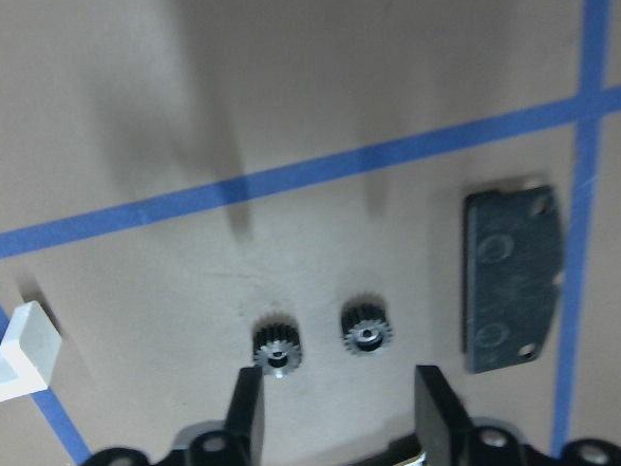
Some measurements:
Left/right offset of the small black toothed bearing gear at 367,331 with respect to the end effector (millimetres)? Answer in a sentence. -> To line the gripper up with the small black toothed bearing gear at 367,331, it needs to move 16 millimetres to the right.
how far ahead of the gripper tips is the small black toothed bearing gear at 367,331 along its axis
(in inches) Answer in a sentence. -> Ignoring sideways offset, the small black toothed bearing gear at 367,331 is ahead of the fingertips along the tool axis by 2.2 inches.
